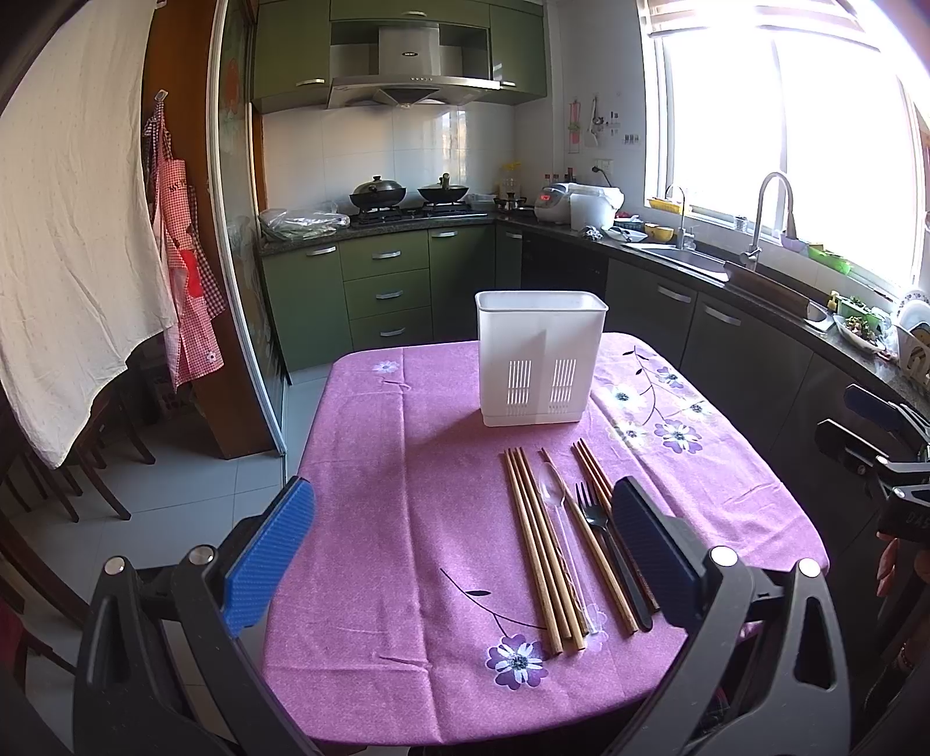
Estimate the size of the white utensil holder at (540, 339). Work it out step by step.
Real size: about 16.5 cm
Edges: (541, 291), (547, 423)
Apparent size = sqrt((547 - 541)^2 + (423 - 291)^2) = 132 px
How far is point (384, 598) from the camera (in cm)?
25.8
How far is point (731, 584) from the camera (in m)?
0.05
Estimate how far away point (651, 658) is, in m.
0.19
